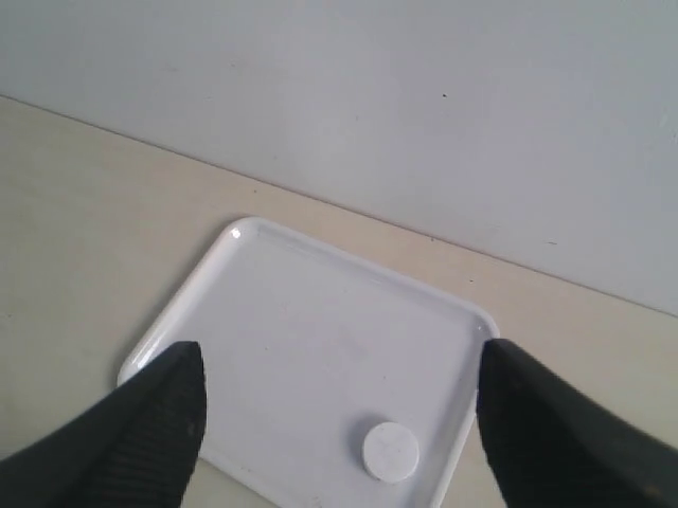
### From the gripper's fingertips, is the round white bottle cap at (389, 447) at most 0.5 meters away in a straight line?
yes

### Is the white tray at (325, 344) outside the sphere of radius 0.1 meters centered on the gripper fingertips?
yes

